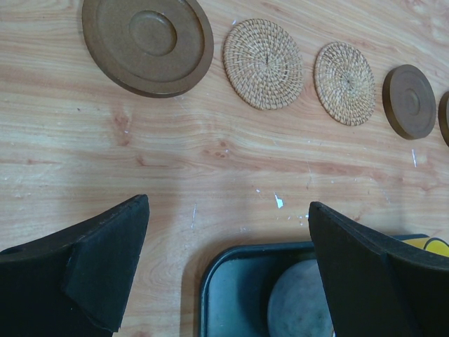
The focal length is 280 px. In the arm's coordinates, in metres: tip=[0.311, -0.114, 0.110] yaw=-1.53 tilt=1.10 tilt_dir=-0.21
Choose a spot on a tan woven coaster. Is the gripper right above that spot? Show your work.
Tan woven coaster: pixel (262, 60)
Where the gripper would land: (178, 208)
Error right in the image ≈ 0.077 m
Error up in the image ≈ 0.156 m
Image right, in the arm's axes = (cos(yaw), sin(yaw)) = (cos(-1.53), sin(-1.53)) = (0.041, -0.999)
Image up, in the arm's axes = (-sin(yaw), cos(yaw)) = (0.999, 0.041)
Move = error right × image right + error up × image up = 0.077 × (0.041, -0.999) + 0.156 × (0.999, 0.041) = (0.159, -0.071) m
Target = tip + move = (0.311, -0.114) + (0.159, -0.071) = (0.470, -0.185) m
Distance to move = √(0.159² + (-0.071)²) = 0.174 m
Lined up (within 0.02 m)? 0.174 ≥ 0.02, so no
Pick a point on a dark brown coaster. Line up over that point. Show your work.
Dark brown coaster: pixel (151, 45)
Where the gripper would land: (178, 208)
Error right in the image ≈ -0.035 m
Error up in the image ≈ 0.136 m
Image right, in the arm's axes = (cos(yaw), sin(yaw)) = (cos(-1.53), sin(-1.53)) = (0.041, -0.999)
Image up, in the arm's axes = (-sin(yaw), cos(yaw)) = (0.999, 0.041)
Move = error right × image right + error up × image up = -0.035 × (0.041, -0.999) + 0.136 × (0.999, 0.041) = (0.134, 0.041) m
Target = tip + move = (0.311, -0.114) + (0.134, 0.041) = (0.445, -0.073) m
Distance to move = √(0.134² + 0.041²) = 0.140 m
Lined up to begin with (within 0.02 m)? 0.140 ≥ 0.02, so no
